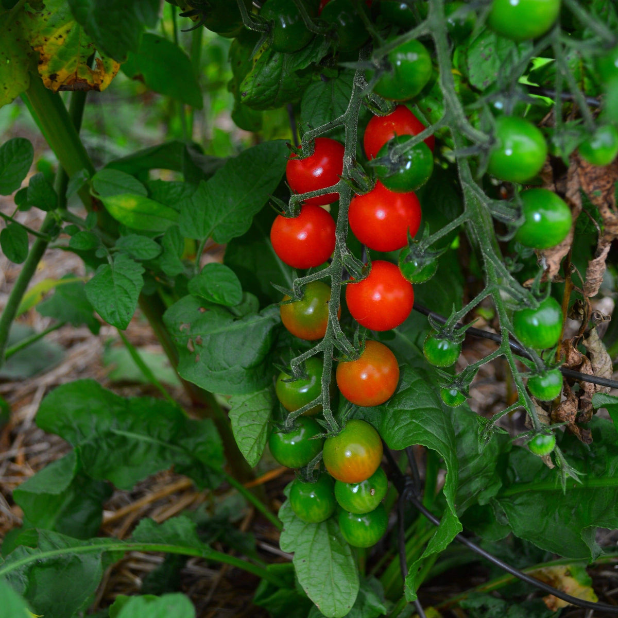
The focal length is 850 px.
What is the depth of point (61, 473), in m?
0.46
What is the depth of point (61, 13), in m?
0.36
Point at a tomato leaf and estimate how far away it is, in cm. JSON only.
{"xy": [222, 345], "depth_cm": 38.8}
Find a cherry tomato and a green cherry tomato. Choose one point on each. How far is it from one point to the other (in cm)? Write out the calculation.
Cherry tomato: at (392, 129), depth ≈ 31.8 cm
Green cherry tomato: at (516, 150), depth ≈ 26.5 cm
Difference across the image ≈ 3.8 cm
Depth difference = 31.8 - 26.5 = 5.3 cm
Total distance = √(difference across the image² + depth difference²) = √(3.8² + 5.3²) = 6.5 cm
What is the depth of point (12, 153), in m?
0.39
